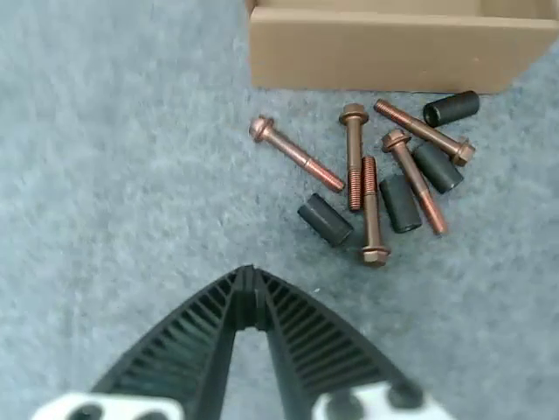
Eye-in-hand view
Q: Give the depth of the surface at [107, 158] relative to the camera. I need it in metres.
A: ~0.267 metres
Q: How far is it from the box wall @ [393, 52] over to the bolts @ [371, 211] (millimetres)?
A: ~102 millimetres
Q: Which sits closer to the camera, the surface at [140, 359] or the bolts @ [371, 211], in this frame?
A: The surface at [140, 359]
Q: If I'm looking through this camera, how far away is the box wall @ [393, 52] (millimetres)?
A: ~253 millimetres
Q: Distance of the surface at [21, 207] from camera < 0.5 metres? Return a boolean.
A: True
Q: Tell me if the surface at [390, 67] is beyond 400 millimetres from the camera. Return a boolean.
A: False
